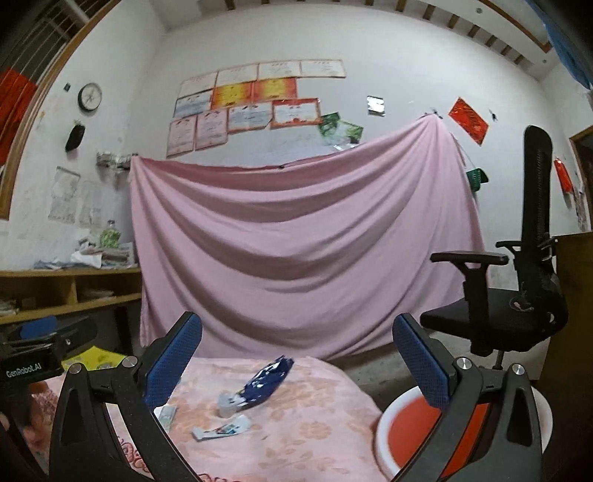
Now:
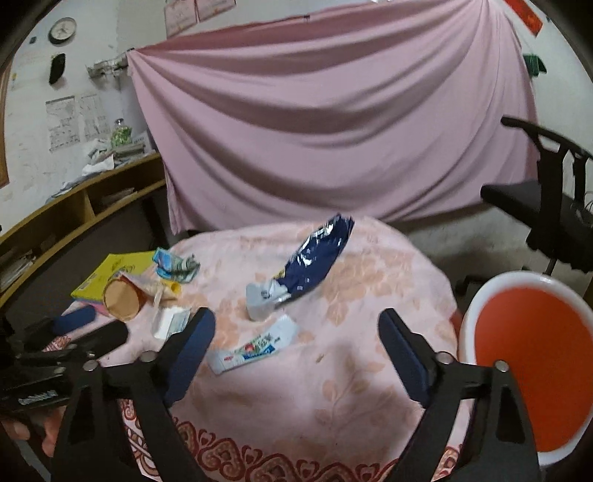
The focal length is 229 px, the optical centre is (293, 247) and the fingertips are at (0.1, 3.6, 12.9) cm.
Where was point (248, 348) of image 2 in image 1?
[218, 430]
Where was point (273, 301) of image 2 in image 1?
[236, 405]
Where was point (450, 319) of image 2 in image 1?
[367, 422]
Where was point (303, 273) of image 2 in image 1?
[256, 391]
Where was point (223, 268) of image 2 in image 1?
[198, 383]
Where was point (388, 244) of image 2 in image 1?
[318, 376]
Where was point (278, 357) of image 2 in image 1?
[237, 436]
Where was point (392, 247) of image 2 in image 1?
[321, 377]
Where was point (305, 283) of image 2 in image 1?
[258, 397]
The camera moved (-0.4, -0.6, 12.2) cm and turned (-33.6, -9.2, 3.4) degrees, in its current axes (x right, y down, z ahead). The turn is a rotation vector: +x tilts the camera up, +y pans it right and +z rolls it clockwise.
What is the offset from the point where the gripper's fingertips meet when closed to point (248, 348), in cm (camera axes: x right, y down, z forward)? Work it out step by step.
Match in image 1: (218, 430)
Lens distortion: too large to triangulate
Depth by eye ≈ 16.0 cm
Right of the camera ≈ -3.4 cm
Down from the camera ≈ 7.7 cm
From the fingertips = (right, down, depth) - fingertips = (-3.4, 7.7, 16.0) - (0.1, 3.6, 12.9) = (-3.5, 4.1, 3.1) cm
Would the fingertips close on that exact spot? no
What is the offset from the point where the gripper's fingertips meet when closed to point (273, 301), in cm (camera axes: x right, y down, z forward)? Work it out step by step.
Match in image 1: (236, 405)
Lens distortion: too large to triangulate
Depth by eye ≈ 18.0 cm
Right of the camera ≈ -1.6 cm
Down from the camera ≈ 4.4 cm
From the fingertips = (right, down, depth) - fingertips = (-1.6, 4.4, 18.0) - (0.1, 3.6, 12.9) = (-1.7, 0.8, 5.1) cm
Would the fingertips close on that exact spot? no
